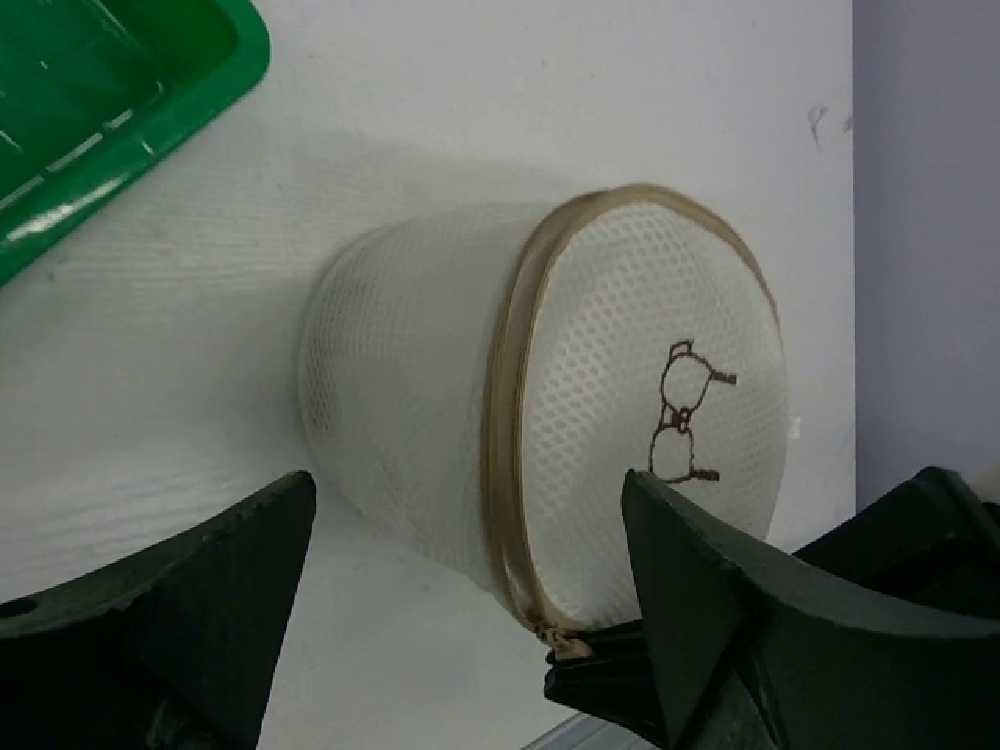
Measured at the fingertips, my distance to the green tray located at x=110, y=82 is 8 inches.
